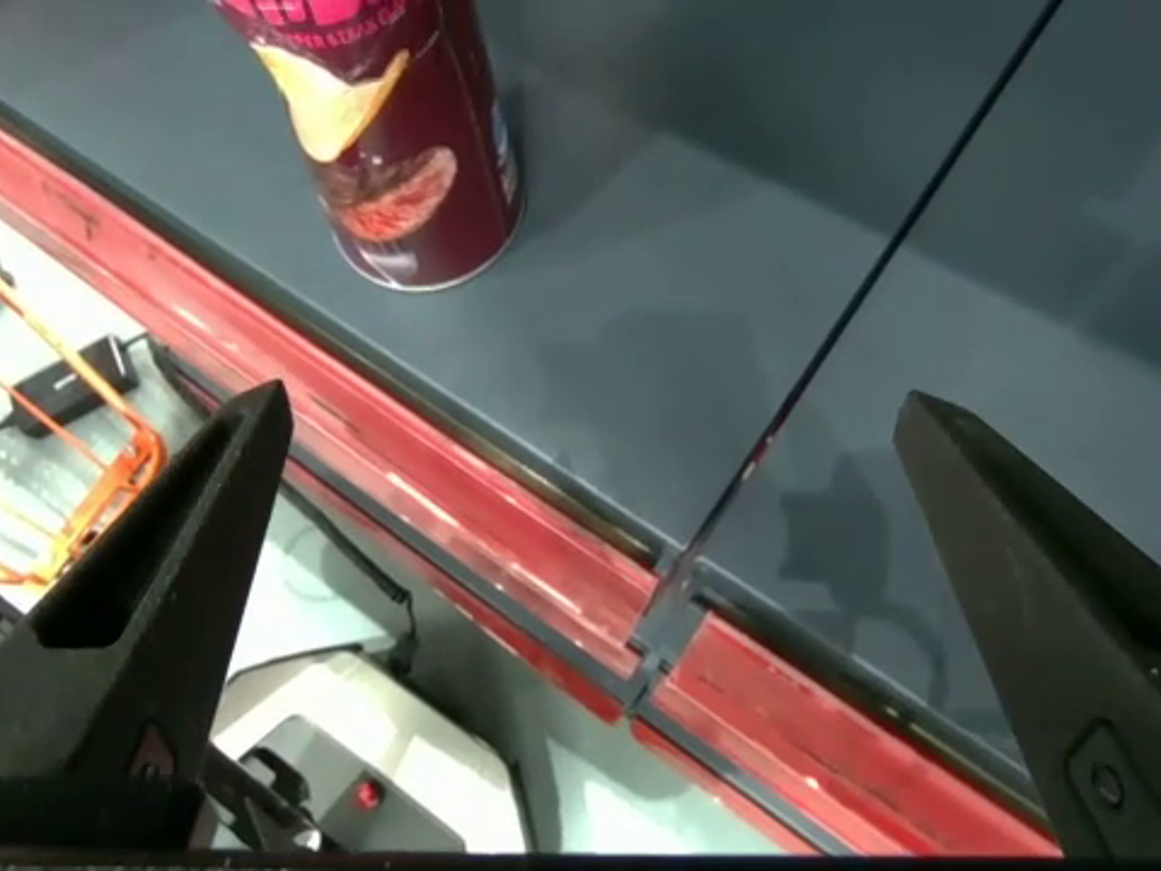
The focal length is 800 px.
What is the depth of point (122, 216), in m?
0.304
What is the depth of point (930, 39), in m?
0.300
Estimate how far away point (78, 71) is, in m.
0.338
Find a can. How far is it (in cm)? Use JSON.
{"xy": [378, 61], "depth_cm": 17.9}
